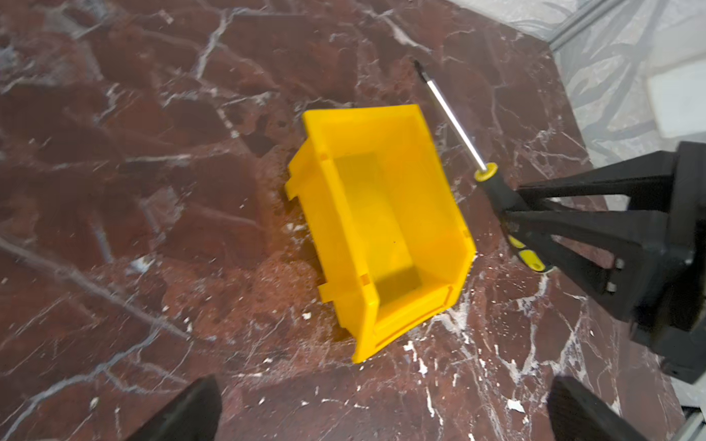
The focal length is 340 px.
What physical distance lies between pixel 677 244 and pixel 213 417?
184 mm

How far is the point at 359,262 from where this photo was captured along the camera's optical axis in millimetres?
241

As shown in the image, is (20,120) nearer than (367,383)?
Yes

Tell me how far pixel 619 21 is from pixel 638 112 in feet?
0.585

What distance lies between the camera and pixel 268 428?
26.0 centimetres

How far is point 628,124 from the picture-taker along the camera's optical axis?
623mm

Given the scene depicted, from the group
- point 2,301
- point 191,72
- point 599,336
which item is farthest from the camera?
point 599,336

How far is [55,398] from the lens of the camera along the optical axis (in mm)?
216

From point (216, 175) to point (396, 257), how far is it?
0.182 m

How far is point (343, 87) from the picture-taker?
381 mm

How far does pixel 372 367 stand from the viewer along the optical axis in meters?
0.309

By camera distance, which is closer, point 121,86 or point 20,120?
point 20,120

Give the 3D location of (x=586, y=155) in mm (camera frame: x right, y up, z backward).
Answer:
(463, 120, -630)

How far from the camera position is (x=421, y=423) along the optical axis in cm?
31.6

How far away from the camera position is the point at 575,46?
2.285 ft

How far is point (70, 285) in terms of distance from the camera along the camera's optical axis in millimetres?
232

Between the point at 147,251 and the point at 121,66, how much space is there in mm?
140

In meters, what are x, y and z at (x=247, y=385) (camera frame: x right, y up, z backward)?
(-0.075, -0.111, -0.262)

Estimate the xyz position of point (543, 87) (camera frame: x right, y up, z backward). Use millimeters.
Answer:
(367, 239, -616)

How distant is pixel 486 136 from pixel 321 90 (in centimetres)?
26.1

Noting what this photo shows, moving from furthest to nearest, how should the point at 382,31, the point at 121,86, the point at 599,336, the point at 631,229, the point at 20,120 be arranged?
1. the point at 599,336
2. the point at 382,31
3. the point at 121,86
4. the point at 20,120
5. the point at 631,229

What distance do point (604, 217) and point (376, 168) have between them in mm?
239
